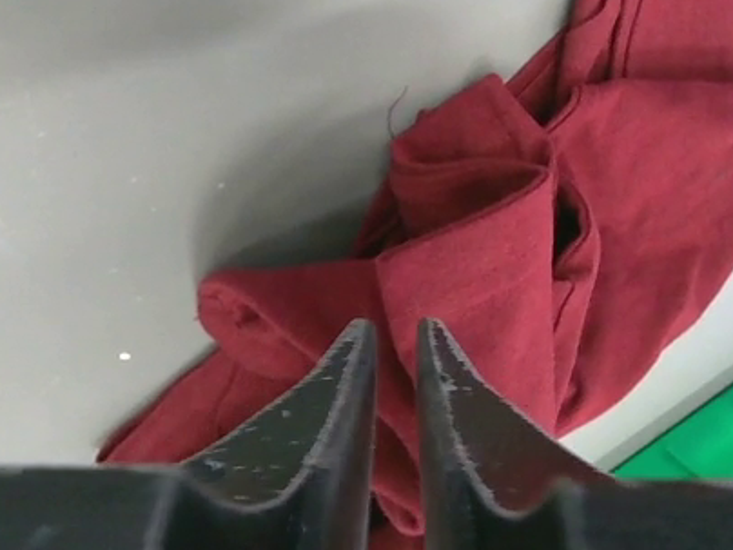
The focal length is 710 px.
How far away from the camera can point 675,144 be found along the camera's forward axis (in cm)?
26.9

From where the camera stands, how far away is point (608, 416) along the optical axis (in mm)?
459

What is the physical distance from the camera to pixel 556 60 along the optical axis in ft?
0.831

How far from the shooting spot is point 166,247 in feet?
0.729

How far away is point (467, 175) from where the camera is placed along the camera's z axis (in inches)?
8.45

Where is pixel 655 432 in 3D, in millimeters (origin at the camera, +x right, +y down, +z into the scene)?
(213, 116, 516)

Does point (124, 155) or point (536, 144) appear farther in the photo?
point (536, 144)

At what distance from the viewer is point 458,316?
18.1cm

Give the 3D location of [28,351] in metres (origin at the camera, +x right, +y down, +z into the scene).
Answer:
(-0.101, 0.022, 0.220)

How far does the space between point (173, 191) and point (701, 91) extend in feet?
0.683

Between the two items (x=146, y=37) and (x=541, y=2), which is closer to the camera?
(x=146, y=37)

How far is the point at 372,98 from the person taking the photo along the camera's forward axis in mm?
228

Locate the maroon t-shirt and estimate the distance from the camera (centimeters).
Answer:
(648,151), 26.6 centimeters

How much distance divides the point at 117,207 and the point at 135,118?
0.027 m

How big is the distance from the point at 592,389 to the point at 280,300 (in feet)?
0.518

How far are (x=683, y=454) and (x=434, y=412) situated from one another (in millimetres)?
479

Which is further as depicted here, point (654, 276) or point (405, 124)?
point (654, 276)

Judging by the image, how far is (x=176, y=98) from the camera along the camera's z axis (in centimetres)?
19.6
